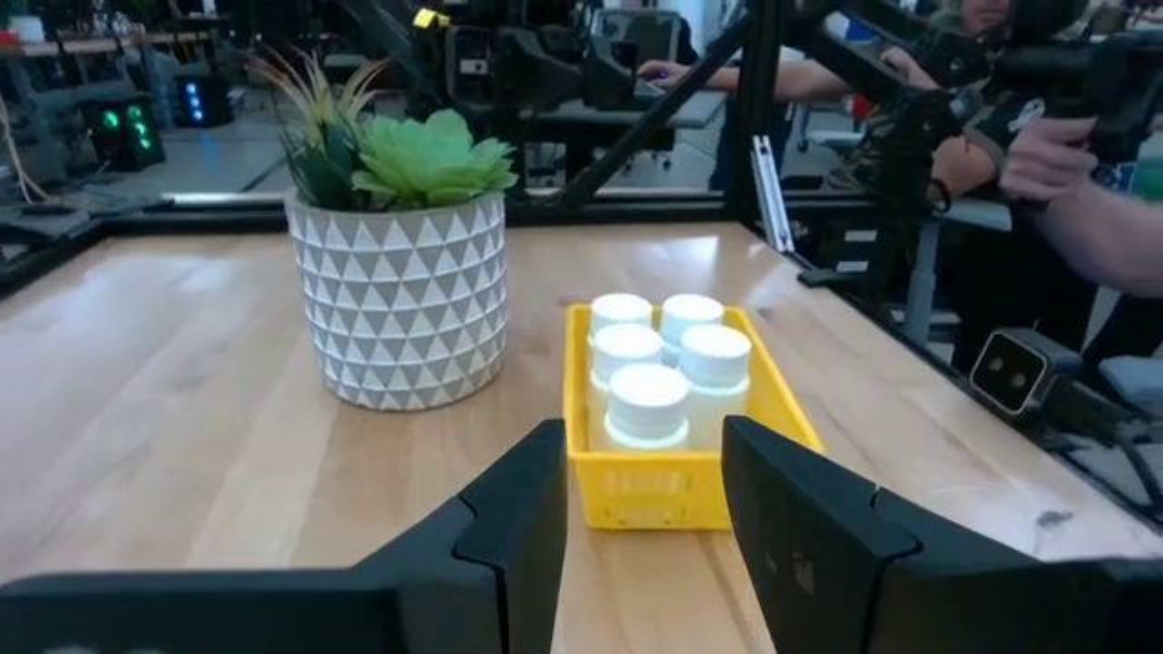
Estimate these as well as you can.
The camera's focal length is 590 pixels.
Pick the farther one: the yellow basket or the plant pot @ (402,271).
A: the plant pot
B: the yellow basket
A
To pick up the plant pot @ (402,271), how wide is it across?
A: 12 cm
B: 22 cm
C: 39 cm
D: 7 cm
A
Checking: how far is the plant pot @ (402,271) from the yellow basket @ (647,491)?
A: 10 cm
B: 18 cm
B
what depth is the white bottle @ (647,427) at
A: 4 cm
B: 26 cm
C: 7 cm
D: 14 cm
B
